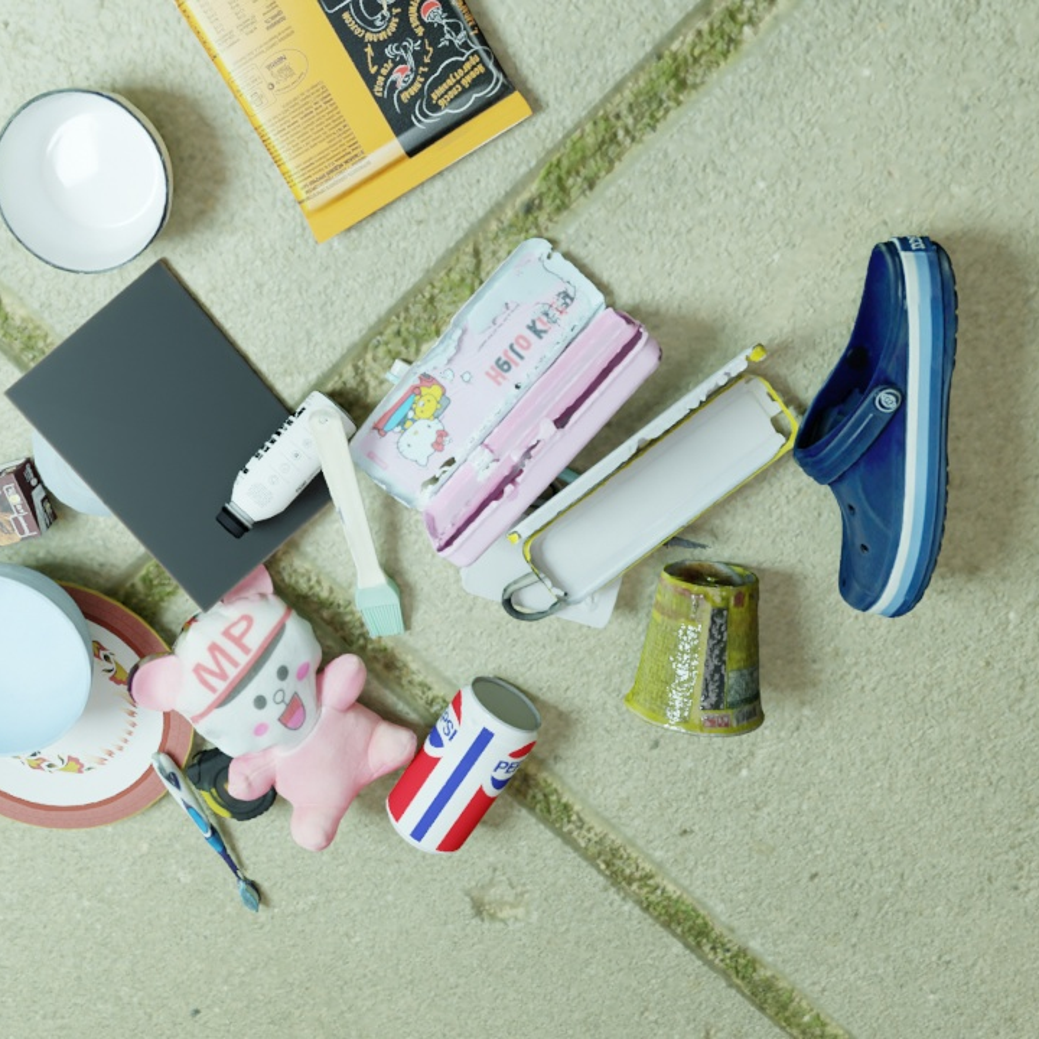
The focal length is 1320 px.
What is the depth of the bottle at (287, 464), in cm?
92.5
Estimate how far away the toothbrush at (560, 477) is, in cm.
93.8
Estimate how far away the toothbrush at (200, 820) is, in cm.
108.0
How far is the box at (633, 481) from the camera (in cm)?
89.0
